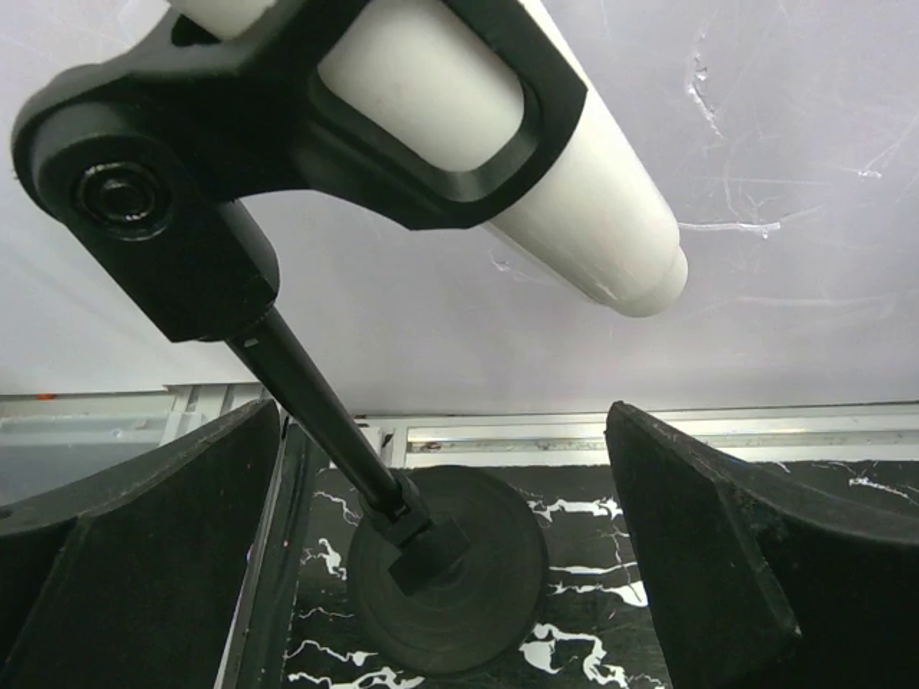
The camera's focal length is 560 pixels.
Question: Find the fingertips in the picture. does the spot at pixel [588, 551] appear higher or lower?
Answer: lower

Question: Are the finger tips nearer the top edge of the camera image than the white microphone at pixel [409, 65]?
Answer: no

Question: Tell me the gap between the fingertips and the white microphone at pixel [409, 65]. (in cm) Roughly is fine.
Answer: 10

